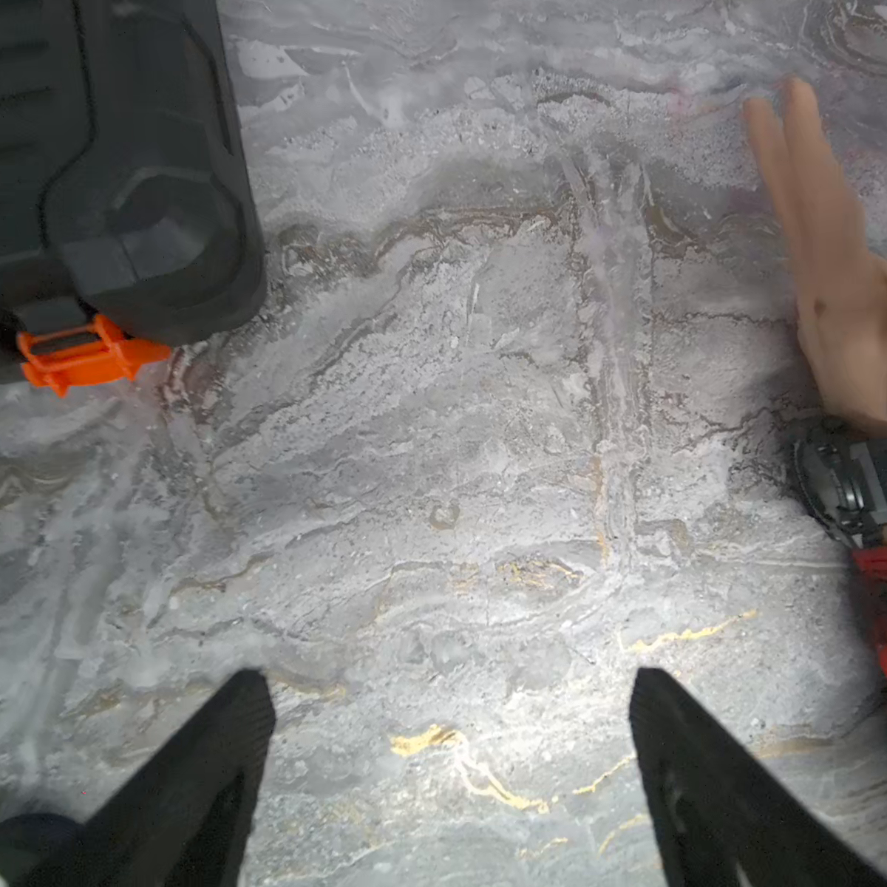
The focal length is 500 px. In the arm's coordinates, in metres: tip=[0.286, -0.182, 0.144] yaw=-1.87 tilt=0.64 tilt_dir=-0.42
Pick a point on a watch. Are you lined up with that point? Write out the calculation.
Watch: at (871, 482)
Spot straight below the gripper: (428, 590)
Gap right in the picture: about 0.178 m
Gap up in the picture: about 0.042 m
Picture right, in the arm's axes = (cos(yaw), sin(yaw)) = (cos(-1.87), sin(-1.87)) = (-0.295, -0.956)
Picture up, in the arm's axes = (-sin(yaw), cos(yaw)) = (0.956, -0.295)
Move = gap right * picture right + gap up * picture up = 0.178 * (-0.295, -0.956) + 0.042 * (0.956, -0.295) = (-0.012, -0.183) m
Goal = tip + move = (0.286, -0.182) + (-0.012, -0.183) = (0.274, -0.365) m
Length of the move = sqrt((-0.012)^2 + (-0.183)^2) = 0.183 m
Lined up (within 0.02 m)? 0.183 >= 0.02, so no
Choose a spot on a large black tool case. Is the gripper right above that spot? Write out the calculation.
Large black tool case: at (3, 198)
Spot straight below the gripper: (428, 590)
Gap right in the picture: about -0.135 m
Gap up in the picture: about 0.124 m
Picture right, in the arm's axes = (cos(yaw), sin(yaw)) = (cos(-1.87), sin(-1.87)) = (-0.295, -0.956)
Picture up, in the arm's axes = (-sin(yaw), cos(yaw)) = (0.956, -0.295)
Move = gap right * picture right + gap up * picture up = -0.135 * (-0.295, -0.956) + 0.124 * (0.956, -0.295) = (0.158, 0.092) m
Goal = tip + move = (0.286, -0.182) + (0.158, 0.092) = (0.444, -0.090) m
Length of the move = sqrt(0.158^2 + 0.092^2) = 0.183 m
Lined up (within 0.02 m)? 0.183 >= 0.02, so no
